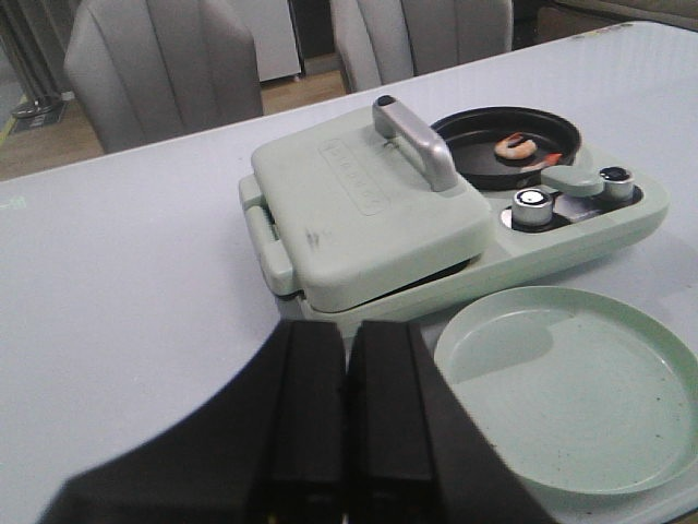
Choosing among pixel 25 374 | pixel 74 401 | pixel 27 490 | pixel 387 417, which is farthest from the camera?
pixel 25 374

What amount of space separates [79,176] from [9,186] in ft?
0.37

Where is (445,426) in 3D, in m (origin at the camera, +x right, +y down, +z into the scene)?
(0.014, 0.028, 0.081)

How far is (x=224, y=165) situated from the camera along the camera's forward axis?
80.8 cm

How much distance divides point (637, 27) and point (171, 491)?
1.25m

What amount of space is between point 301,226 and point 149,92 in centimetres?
132.5

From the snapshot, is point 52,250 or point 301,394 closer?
point 301,394

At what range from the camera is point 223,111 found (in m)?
1.62

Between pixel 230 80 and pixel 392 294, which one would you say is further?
pixel 230 80

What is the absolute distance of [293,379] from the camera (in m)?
0.09

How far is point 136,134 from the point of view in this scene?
5.242 ft

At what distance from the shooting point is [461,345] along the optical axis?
1.450 feet

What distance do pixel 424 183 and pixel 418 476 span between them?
401 millimetres

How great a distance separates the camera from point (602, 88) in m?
0.84

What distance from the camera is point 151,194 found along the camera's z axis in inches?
29.93

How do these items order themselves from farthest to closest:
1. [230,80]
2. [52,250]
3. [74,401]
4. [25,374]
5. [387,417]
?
[230,80] → [52,250] → [25,374] → [74,401] → [387,417]

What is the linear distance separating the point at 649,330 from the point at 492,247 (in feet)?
0.44

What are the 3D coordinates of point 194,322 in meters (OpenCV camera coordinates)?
(-0.152, 0.083, 0.525)

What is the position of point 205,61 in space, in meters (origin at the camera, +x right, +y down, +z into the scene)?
(-0.421, -0.513, 1.569)

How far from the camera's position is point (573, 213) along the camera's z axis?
1.574 ft

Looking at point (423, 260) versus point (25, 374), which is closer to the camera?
point (423, 260)

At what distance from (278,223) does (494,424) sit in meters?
0.24

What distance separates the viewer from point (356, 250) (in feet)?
1.37
